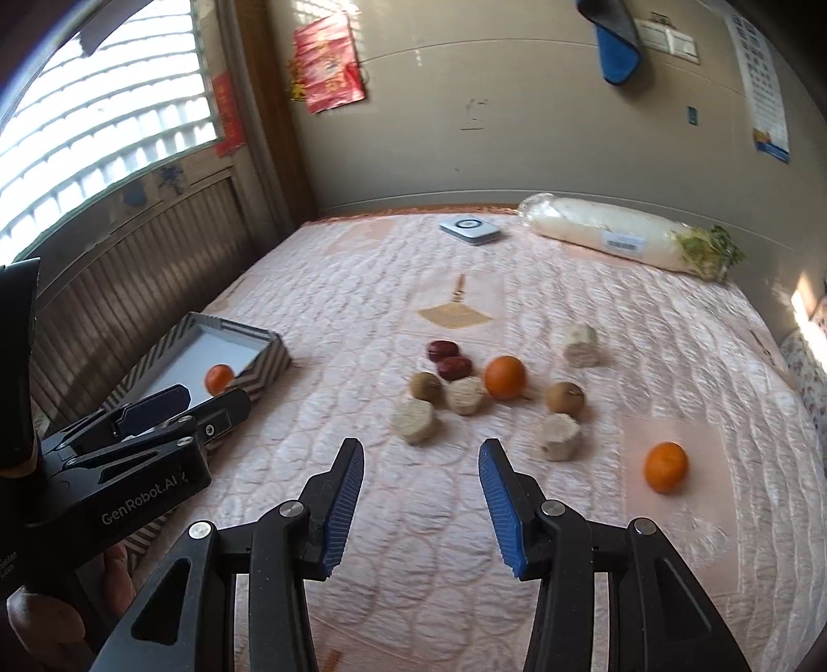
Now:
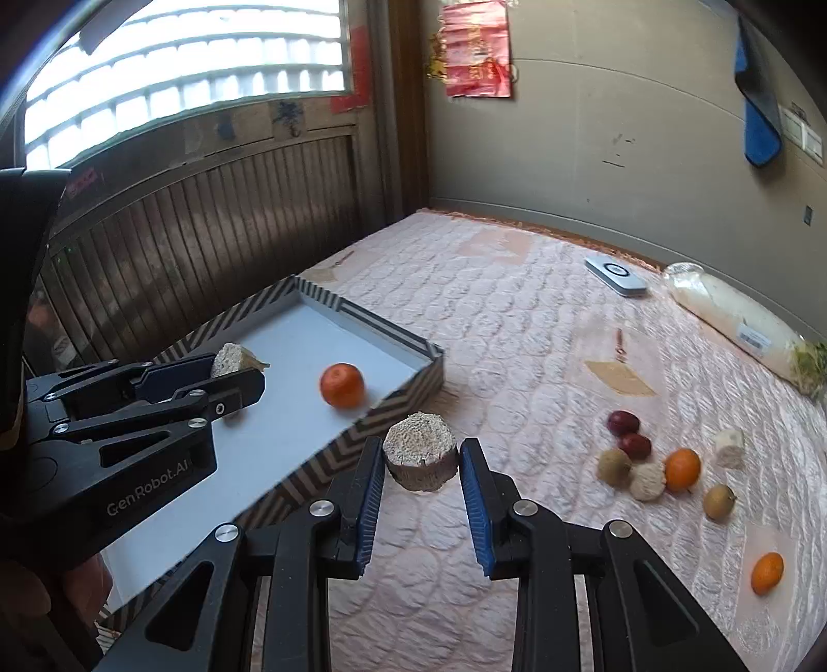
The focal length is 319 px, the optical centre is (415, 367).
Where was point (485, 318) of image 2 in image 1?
[334, 301]
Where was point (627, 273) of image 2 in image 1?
[479, 223]
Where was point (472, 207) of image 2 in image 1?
[353, 207]
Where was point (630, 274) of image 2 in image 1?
[483, 224]
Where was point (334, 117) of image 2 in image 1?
[213, 165]
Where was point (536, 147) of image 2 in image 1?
[397, 136]
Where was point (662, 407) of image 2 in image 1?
[499, 329]
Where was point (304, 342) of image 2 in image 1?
[204, 361]
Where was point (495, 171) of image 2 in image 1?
[367, 169]
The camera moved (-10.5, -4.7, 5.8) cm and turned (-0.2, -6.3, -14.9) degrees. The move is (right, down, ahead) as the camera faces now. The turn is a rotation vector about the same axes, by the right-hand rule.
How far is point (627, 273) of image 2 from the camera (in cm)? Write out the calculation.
Match in image 1: (479, 223)
Lens distortion: too large to triangulate
Depth by eye ≈ 37.1 cm
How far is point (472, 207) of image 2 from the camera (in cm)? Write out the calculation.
Match in image 1: (353, 207)
Lens distortion: too large to triangulate
Depth by eye ≈ 74.6 cm
